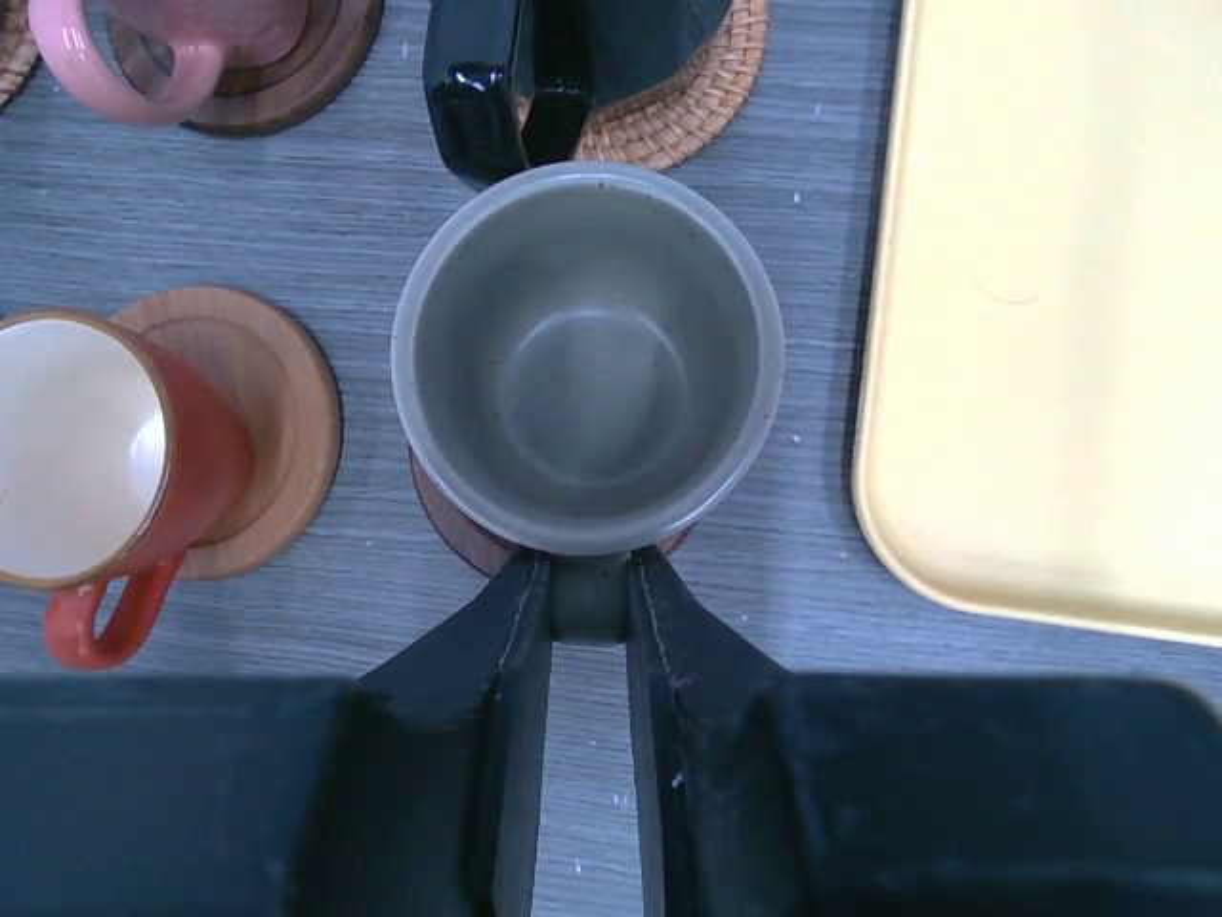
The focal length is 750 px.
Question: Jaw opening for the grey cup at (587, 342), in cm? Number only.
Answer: 6.6

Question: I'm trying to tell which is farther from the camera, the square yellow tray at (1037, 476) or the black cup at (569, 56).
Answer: square yellow tray

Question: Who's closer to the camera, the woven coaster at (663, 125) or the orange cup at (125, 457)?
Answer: orange cup

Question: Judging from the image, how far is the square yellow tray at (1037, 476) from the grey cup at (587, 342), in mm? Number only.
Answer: 135

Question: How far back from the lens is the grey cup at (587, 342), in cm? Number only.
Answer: 15.5

